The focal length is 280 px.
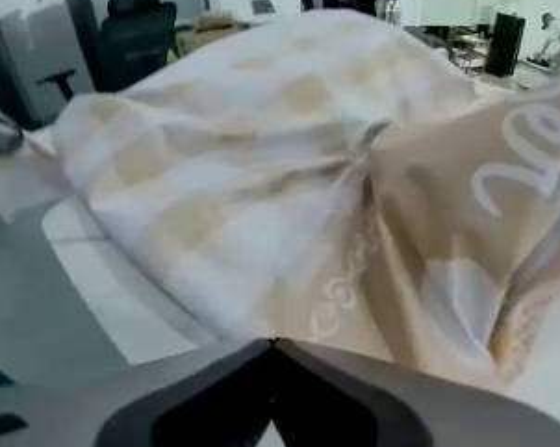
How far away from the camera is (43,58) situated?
152.1 cm

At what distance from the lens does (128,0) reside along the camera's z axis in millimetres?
1192

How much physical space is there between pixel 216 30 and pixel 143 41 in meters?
0.564

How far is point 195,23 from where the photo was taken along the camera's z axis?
1.565m

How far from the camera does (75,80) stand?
1761mm

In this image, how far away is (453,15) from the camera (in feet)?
9.769

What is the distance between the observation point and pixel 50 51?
4.975ft

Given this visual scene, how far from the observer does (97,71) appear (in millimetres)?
1791

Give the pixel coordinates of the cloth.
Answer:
(247, 160)

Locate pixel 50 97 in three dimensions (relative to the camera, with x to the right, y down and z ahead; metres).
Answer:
(-1.858, -0.989, 1.745)

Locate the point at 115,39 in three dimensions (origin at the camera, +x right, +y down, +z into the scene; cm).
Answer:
(-94.8, -104.1, 127.2)

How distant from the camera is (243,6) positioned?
1.790m
